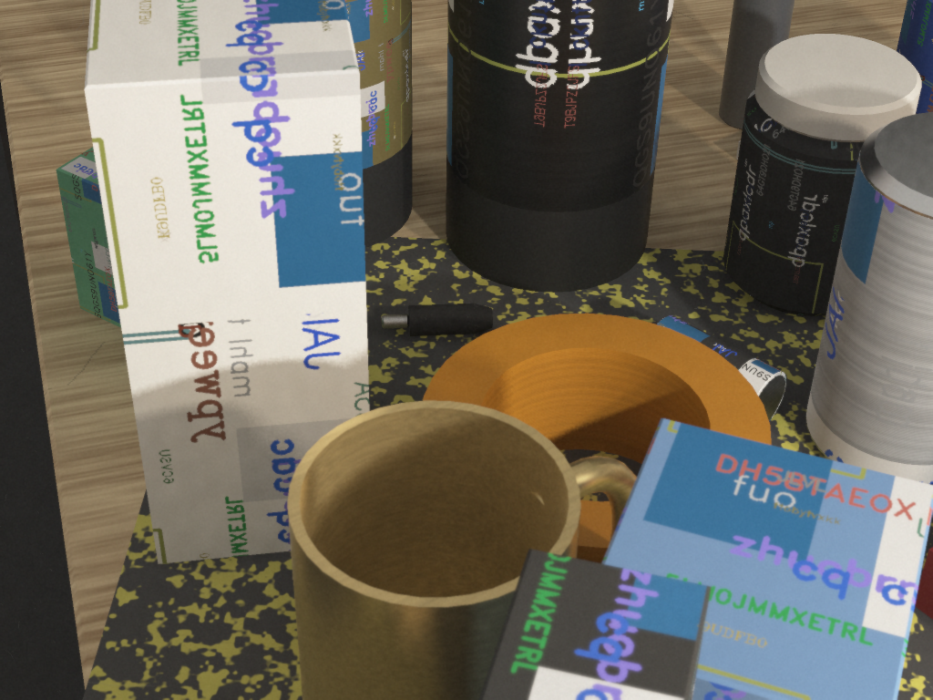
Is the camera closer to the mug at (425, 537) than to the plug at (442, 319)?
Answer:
Yes.
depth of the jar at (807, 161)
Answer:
~588 mm.
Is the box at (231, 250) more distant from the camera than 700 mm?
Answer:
No.
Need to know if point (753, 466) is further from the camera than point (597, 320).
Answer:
No.
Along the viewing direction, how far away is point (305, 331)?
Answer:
~472 mm.
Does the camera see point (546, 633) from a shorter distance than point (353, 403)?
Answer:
Yes.
